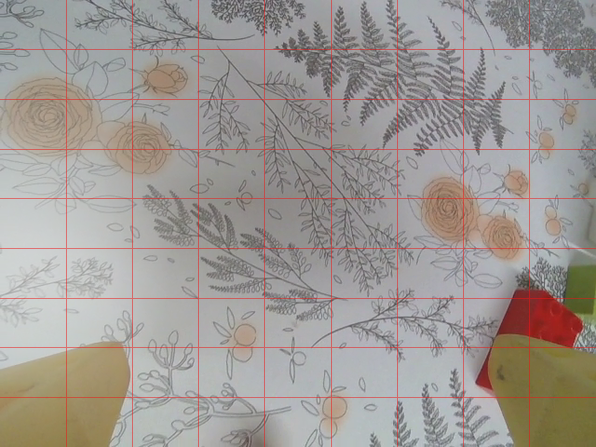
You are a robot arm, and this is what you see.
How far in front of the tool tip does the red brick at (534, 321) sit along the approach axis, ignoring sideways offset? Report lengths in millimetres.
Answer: 86 mm.
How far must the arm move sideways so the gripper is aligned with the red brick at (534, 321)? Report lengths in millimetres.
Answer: 126 mm to the right.
